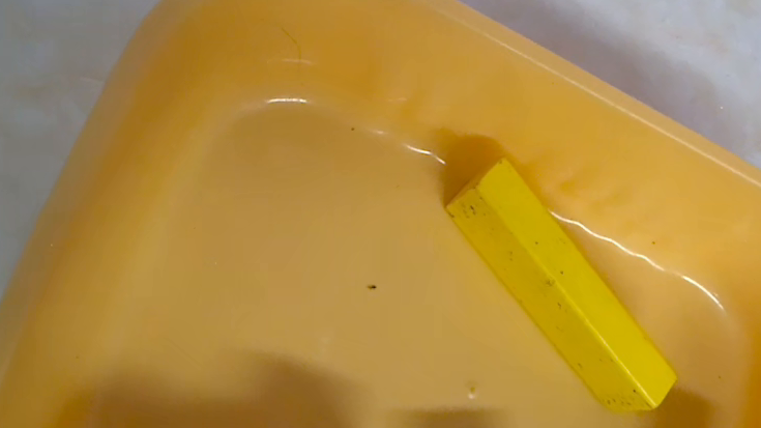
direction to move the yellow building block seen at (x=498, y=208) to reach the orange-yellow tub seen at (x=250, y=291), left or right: left
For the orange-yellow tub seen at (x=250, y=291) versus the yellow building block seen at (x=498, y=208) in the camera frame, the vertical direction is down.
